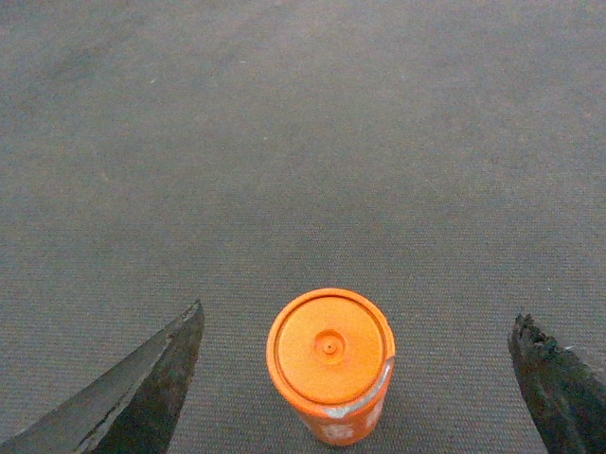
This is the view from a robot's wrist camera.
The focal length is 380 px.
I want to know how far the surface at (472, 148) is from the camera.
31.2 cm

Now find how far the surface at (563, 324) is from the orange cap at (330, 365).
15.9 cm

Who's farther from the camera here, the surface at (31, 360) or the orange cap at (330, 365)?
the surface at (31, 360)

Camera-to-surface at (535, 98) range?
35.1 cm

